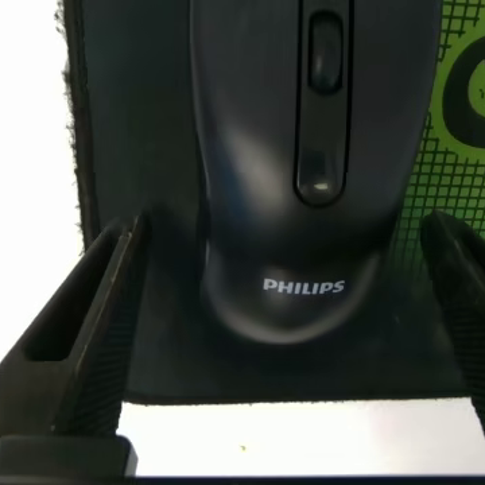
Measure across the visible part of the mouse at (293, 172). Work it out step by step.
True span: about 4.9 cm
Opposite edges: (200, 172), (410, 172)
Span in pixels = 410 - 200 = 210 px
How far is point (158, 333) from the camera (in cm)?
15.0
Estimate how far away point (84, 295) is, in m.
0.09
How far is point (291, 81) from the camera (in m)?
0.09
